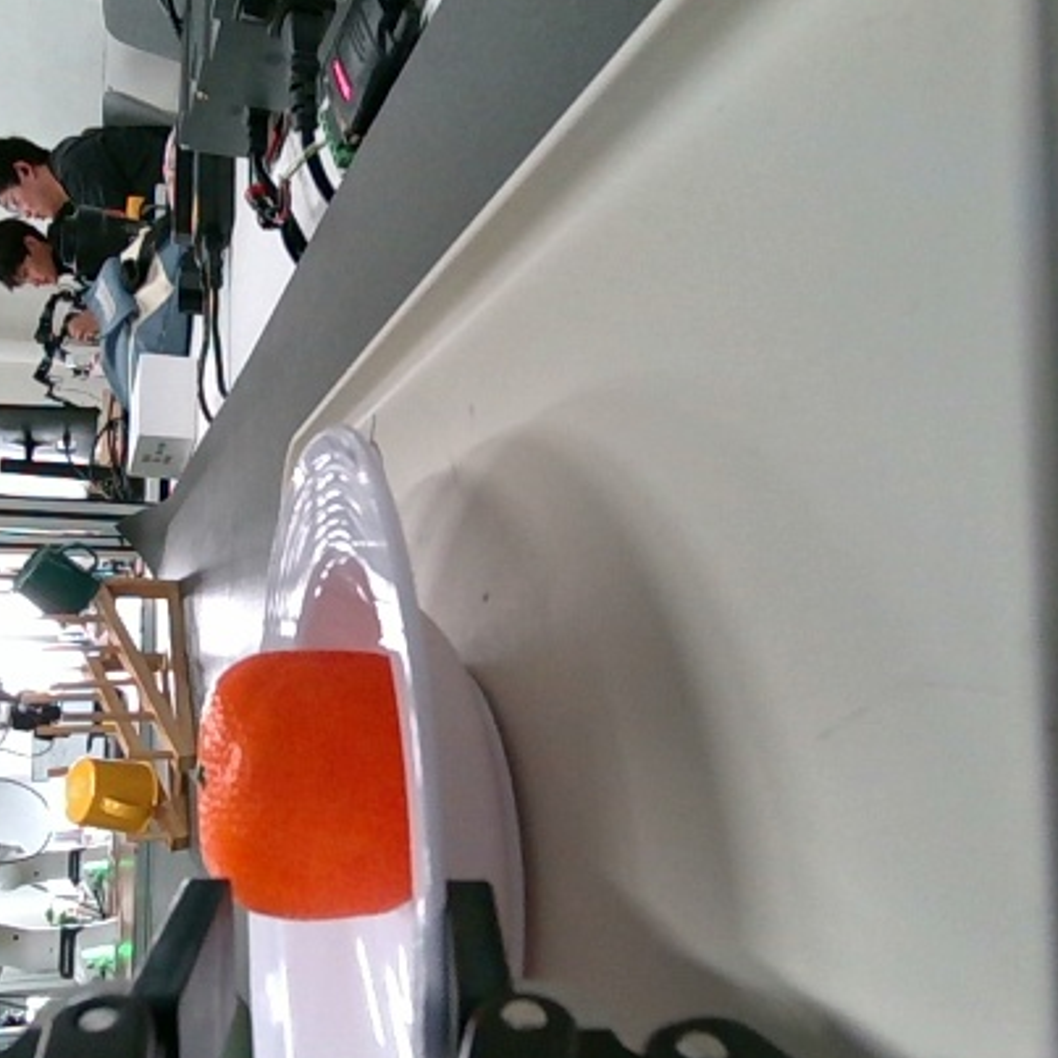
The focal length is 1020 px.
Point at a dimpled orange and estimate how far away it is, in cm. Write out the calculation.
Location: (300, 739)
Opposite edges: (292, 653), (310, 918)
Apparent size = √((310 - 292)² + (918 - 653)²) = 266 px
Real size ≈ 5.9 cm
Distance from the camera = focal length × real size / apparent size = 1020 × 5.9 / 266 = 22.6 cm
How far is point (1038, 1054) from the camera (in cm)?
8.9
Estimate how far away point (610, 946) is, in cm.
17.8
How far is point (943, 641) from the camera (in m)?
0.110
